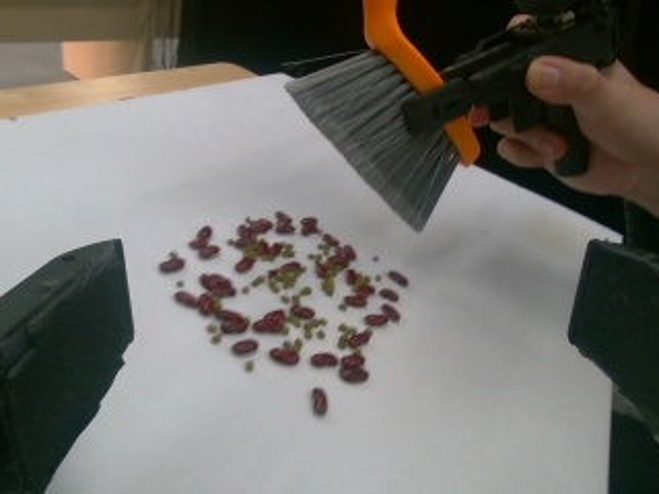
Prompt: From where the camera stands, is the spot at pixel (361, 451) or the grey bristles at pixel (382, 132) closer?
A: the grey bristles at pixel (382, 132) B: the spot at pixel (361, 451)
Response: B

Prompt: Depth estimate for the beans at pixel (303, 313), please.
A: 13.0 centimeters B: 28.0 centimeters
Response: B

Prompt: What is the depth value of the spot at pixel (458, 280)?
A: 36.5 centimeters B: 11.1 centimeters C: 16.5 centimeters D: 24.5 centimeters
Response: A

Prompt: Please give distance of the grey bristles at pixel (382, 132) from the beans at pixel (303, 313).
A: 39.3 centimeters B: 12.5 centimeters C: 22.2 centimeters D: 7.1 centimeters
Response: B

